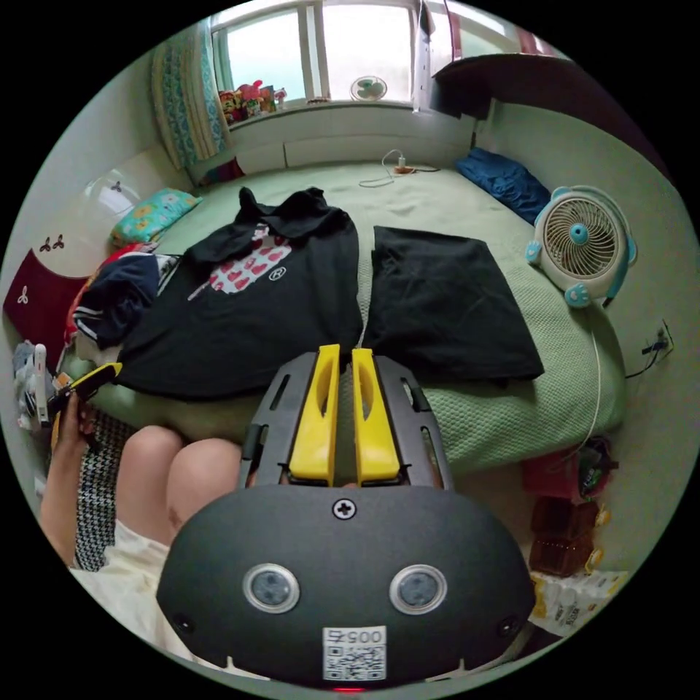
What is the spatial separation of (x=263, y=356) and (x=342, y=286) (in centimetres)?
17.0

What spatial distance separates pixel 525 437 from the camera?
23.3 cm

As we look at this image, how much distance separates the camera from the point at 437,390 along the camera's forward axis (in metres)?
0.26

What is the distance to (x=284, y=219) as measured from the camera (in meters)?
0.49

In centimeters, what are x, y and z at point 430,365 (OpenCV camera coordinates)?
(10.7, 1.7, 26.4)

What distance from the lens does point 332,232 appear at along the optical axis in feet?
1.42

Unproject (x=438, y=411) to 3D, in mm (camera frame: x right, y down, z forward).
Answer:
(116, 79, 251)

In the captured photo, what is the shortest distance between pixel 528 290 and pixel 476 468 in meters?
0.39

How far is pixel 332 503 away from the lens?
45 mm

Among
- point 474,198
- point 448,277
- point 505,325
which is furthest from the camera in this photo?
point 474,198

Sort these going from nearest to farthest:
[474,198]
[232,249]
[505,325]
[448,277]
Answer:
[505,325]
[448,277]
[232,249]
[474,198]

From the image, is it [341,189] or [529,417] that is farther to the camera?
[341,189]

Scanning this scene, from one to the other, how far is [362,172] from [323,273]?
37.38 inches

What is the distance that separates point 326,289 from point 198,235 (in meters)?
0.70

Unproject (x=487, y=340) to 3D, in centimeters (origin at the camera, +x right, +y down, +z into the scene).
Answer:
(20.8, -2.0, 27.2)

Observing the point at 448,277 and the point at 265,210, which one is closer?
the point at 448,277

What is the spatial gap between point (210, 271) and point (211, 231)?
319 mm

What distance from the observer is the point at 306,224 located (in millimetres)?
462

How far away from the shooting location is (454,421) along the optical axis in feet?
0.81

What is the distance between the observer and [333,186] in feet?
2.33

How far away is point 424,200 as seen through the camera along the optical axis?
58.0 centimetres

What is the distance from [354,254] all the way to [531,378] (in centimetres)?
38.2

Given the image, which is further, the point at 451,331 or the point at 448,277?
the point at 448,277
